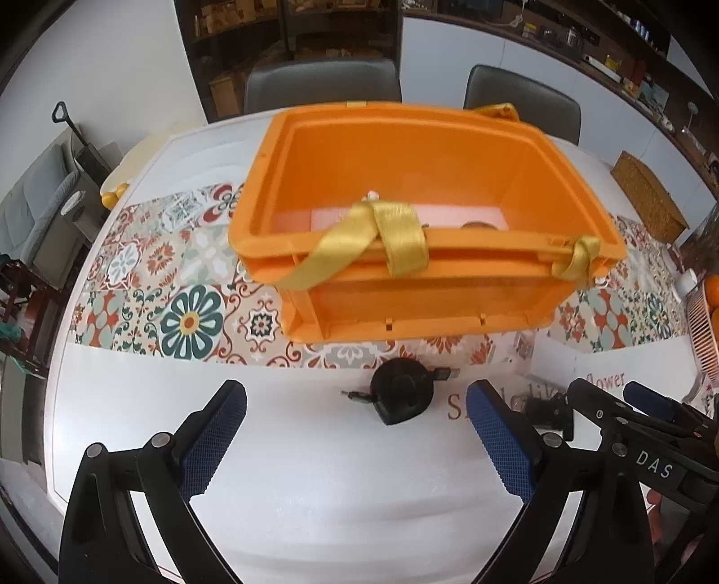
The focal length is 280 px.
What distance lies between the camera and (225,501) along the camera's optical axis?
189 millimetres

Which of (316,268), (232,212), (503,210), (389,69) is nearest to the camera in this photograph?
(316,268)

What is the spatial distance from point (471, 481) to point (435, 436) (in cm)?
5.9

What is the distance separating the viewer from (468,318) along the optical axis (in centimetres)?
25.3

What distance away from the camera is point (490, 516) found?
0.587 ft

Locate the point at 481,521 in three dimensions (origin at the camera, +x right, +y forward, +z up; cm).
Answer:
(11.6, 17.7, -20.0)

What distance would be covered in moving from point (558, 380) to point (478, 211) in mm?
231

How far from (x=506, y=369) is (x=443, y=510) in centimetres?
15.1

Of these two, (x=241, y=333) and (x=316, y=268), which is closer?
(x=316, y=268)

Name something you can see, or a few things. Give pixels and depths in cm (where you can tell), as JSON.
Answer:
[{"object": "round black retractable cable reel", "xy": [401, 395]}, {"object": "orange plastic bin", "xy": [422, 292], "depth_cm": 20.7}, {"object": "copper wire rack", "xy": [703, 332]}]

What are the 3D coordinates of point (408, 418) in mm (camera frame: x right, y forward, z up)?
(42, 211, -92)

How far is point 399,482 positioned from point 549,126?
0.87m

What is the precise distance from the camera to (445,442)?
0.22m

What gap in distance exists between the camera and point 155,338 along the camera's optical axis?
0.26 meters

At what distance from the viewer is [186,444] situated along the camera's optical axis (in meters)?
0.06

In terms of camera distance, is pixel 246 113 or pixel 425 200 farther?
pixel 246 113

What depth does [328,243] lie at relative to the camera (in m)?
0.13

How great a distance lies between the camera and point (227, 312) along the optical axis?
0.914 feet
